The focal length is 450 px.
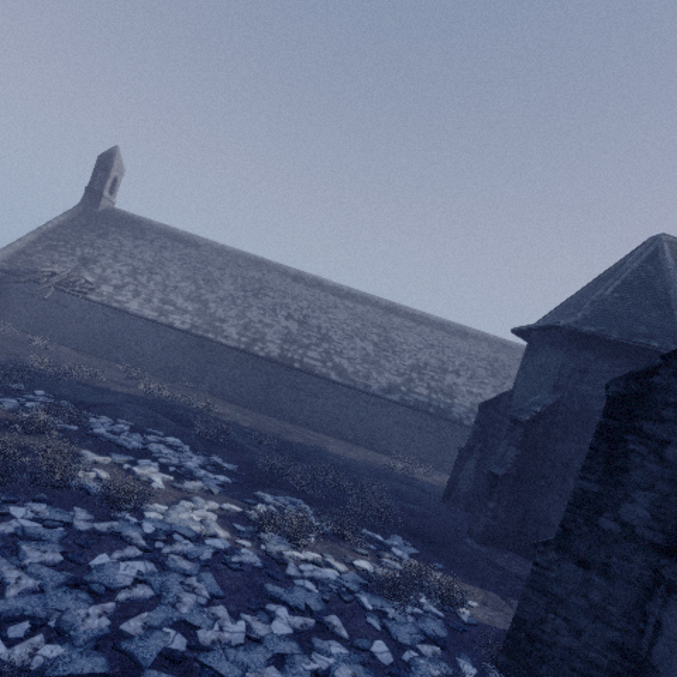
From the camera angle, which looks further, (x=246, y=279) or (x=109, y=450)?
(x=246, y=279)

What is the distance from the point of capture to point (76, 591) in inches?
222

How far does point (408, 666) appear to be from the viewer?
6.56m

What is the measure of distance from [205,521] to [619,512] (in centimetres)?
723

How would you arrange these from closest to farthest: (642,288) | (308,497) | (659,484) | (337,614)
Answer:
(659,484)
(337,614)
(308,497)
(642,288)

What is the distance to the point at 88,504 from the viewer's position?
813 centimetres

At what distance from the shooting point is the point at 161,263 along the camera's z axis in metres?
28.3

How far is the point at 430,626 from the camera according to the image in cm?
782

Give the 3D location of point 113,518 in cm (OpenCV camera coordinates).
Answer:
(-402, 321, 787)

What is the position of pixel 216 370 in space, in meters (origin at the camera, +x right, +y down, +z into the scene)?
(-6.81, 1.79, 24.84)

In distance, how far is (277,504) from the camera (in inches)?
440

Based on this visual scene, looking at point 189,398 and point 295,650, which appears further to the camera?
point 189,398

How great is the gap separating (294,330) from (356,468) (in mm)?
10920

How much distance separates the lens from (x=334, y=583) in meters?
8.23

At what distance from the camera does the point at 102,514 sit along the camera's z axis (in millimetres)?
7955

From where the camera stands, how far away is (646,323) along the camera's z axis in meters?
13.8

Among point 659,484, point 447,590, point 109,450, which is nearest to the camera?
point 659,484

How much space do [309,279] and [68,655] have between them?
91.3ft

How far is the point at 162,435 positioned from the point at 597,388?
13.4 m

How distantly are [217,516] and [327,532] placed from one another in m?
2.70

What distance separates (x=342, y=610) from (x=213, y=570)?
2261mm

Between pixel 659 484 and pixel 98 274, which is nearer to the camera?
pixel 659 484

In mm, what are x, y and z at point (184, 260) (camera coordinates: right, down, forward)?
(-10066, -5046, 29101)
